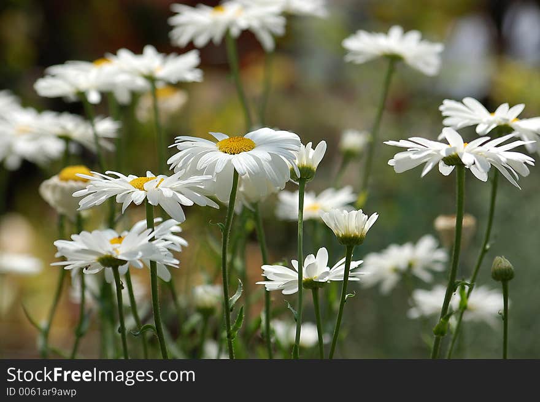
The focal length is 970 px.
Question: If I'm looking through this camera, how far away is the green stem at pixel (455, 253)? No need to be exact. Say it as you would aloud.
Answer: forty-eight centimetres

Question: How far from the camera would you say the green leaf at pixel (235, 296) is? No need to be exact. Say it as you would aloud.
Answer: forty-eight centimetres

Question: Say the depth of the yellow pollen disc at pixel (235, 145). No need to be exact. Say it as you would aloud.
Answer: forty-eight centimetres

Question: I want to know how far the green stem at pixel (455, 253) is from the green leaf at pixel (235, 296). No need to be exact. Say it as you would aloud.
Answer: eleven centimetres

Question: What's the distance to the drooping daisy at pixel (463, 155) from the camera position? No need to be exact. Say it as you would aloud.
Answer: forty-seven centimetres

